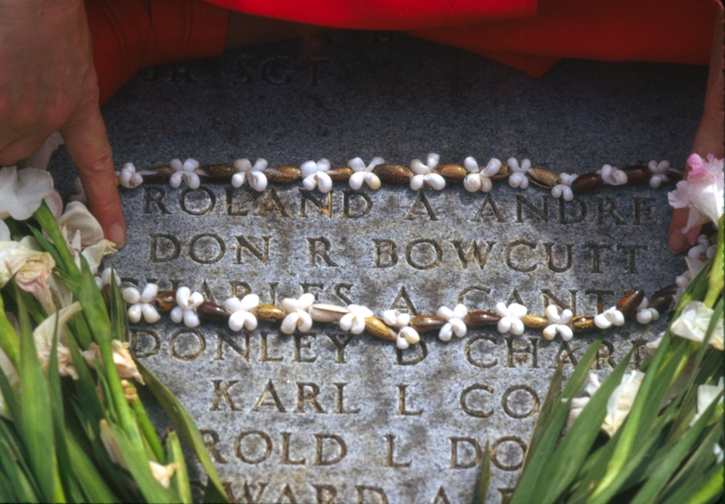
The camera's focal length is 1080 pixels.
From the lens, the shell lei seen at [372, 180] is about 63.3 centimetres away.
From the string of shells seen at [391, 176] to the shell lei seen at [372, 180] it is 1.2 centimetres.
